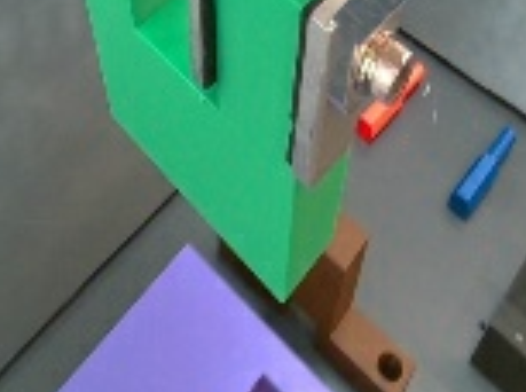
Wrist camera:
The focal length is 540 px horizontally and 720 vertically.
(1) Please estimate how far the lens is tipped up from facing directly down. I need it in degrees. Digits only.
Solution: 39
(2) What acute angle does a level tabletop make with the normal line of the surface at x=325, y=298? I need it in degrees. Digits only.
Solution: 1
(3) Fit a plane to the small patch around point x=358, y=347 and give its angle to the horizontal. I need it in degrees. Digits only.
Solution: 2
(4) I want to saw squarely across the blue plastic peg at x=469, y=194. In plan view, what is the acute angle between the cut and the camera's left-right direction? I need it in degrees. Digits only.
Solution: 41
